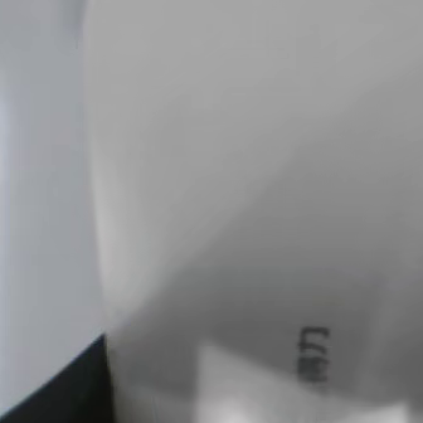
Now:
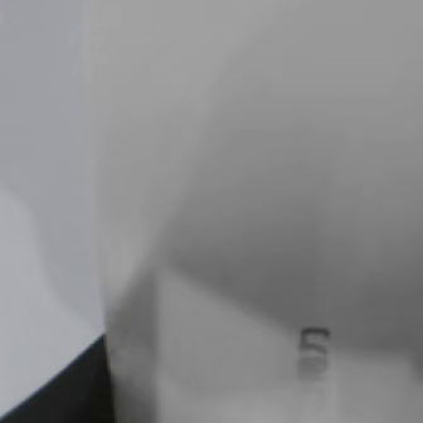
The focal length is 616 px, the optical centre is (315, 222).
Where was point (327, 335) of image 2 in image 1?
moved
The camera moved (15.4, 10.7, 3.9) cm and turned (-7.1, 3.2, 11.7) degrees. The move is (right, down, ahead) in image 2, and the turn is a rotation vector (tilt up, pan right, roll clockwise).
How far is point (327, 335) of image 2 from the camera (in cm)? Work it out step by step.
Same point in image 1: it moved, so can't triangulate
Depth by eye ≈ 8.8 cm
